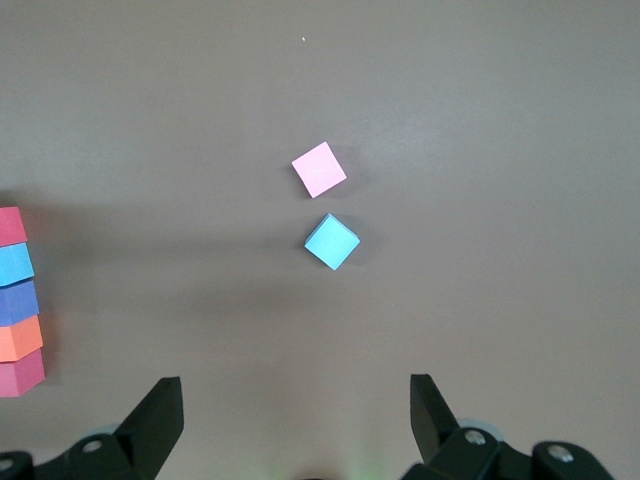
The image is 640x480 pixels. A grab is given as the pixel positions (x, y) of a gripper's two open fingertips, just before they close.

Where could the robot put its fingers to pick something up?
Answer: [[311, 223], [352, 256]]

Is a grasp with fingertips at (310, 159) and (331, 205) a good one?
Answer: No

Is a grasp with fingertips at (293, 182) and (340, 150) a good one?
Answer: Yes

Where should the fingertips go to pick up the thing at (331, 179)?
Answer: [[298, 183], [341, 157]]

